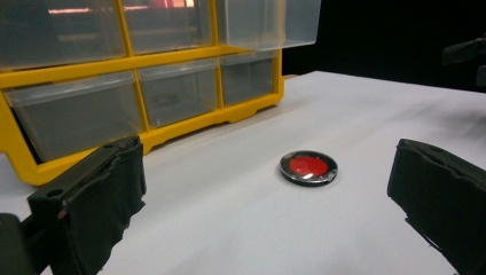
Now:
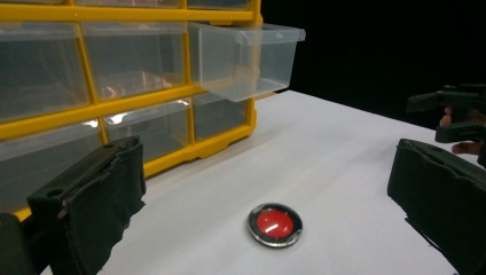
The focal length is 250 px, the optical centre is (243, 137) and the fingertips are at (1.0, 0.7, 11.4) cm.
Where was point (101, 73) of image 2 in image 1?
[136, 29]
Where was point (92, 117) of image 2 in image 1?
[127, 68]
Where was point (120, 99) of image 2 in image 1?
[152, 53]
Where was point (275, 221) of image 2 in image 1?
[308, 163]
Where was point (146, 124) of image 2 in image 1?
[176, 82]
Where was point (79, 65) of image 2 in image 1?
[116, 19]
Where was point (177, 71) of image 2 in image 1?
[204, 36]
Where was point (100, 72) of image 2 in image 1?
[135, 28]
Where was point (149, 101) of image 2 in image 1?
[179, 58]
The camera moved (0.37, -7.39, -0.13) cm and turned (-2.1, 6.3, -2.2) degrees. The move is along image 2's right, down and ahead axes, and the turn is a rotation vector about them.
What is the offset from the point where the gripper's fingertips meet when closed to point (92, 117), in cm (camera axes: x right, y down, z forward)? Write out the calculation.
Same point in image 1: (127, 68)
Lens distortion: small
With the camera's turn undone = (127, 68) rotated by (2.1, -6.3, 2.2) degrees = (93, 48)
Shift in y = 48 - 117 = -69 px
Pixels from centre = 48 - 137 = -89 px
Depth = (focal length · move down - pixels from centre · move ahead) / shift = (250 · (-7.39) - (-89) · (-0.13)) / (-69) = (-1847.5 - 11.57) / (-69) = -1859.07 / (-69) = 26.9 cm
Right of the camera ≈ -16.4 cm
Down from the camera ≈ -2.2 cm
From the fingertips = (right, down, depth) - fingertips = (-16.4, -2.2, 26.9) - (1.0, 0.7, 11.4) = (-17.4, -2.9, 15.5) cm
Between the fingers? no
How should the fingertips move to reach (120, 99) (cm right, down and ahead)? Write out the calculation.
Same point in image 1: (152, 53)
Lens distortion: small
With the camera's turn undone = (152, 53) rotated by (2.1, -6.3, 2.2) degrees = (122, 34)
Shift in y = 34 - 99 = -65 px
Pixels from centre = 34 - 137 = -103 px
Depth = (focal length · move down - pixels from centre · move ahead) / shift = (250 · (-7.39) - (-103) · (-0.13)) / (-65) = (-1847.5 - 13.39) / (-65) = -1860.89 / (-65) = 28.6 cm
Right of the camera ≈ -14.1 cm
Down from the camera ≈ -4.5 cm
From the fingertips = (right, down, depth) - fingertips = (-14.1, -4.5, 28.6) - (1.0, 0.7, 11.4) = (-15.1, -5.2, 17.2) cm
Between the fingers? no
